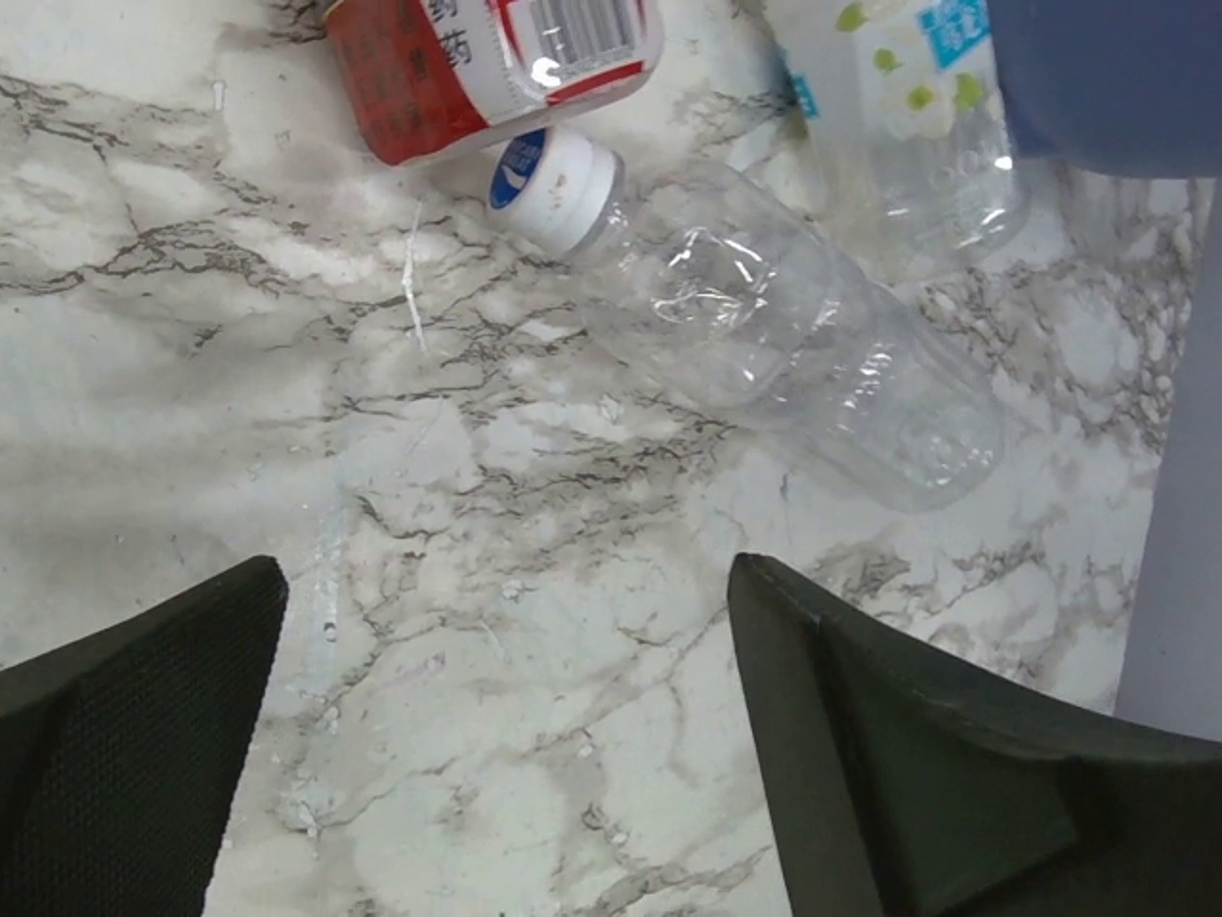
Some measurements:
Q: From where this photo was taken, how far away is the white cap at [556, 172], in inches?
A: 8.0 in.
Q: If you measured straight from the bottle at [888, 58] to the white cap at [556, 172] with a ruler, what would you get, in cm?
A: 13.0 cm.
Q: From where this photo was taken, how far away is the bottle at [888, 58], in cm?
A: 25.6 cm.
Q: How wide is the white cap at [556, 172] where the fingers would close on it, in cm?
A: 2.8 cm.
